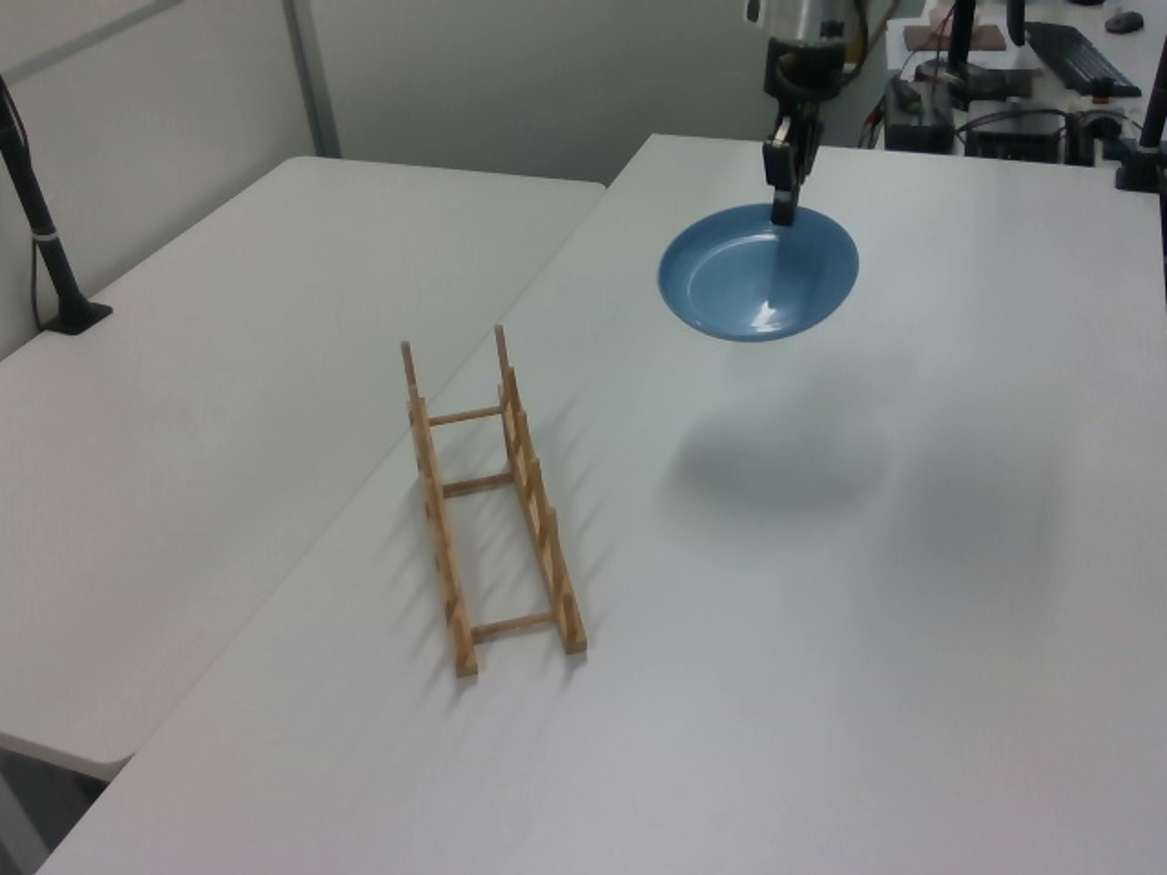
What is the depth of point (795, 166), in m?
1.121
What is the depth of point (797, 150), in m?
1.109
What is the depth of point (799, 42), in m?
1.055
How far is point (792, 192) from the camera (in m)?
1.142
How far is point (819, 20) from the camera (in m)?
1.031
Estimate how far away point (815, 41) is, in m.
1.039
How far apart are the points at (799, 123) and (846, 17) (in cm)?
10.4
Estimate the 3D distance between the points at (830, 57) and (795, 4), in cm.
6.1
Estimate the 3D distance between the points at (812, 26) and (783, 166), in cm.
13.1
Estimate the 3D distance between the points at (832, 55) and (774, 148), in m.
0.101
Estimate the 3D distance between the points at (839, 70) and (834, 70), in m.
0.010
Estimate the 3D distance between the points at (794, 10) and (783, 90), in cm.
7.5
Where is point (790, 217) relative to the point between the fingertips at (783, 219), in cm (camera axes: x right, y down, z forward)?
0.5, 0.1, -1.4
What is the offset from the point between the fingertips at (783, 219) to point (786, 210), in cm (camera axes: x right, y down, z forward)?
0.0, -0.5, -2.2
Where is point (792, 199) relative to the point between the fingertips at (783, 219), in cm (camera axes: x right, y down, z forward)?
0.5, -1.6, -2.3
